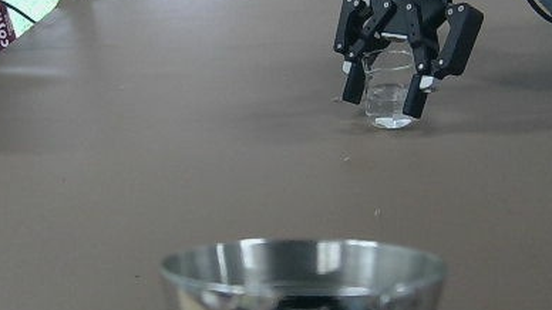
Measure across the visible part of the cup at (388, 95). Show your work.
Physical span ≈ 7.7 cm
Edge pixels: (388, 49), (389, 128)
Apparent span = sqrt((389 - 388)^2 + (128 - 49)^2) = 79 px
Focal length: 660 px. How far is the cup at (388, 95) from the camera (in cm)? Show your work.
Distance from the camera = focal length * physical span / apparent span = 660 * 7.7 / 79 = 64.3 cm
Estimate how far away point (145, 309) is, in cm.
43.4
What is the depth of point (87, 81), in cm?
80.7
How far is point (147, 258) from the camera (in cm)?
48.2
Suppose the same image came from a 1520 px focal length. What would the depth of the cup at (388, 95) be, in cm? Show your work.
Distance from the camera = focal length * physical span / apparent span = 1520 * 7.7 / 79 = 148.2 cm
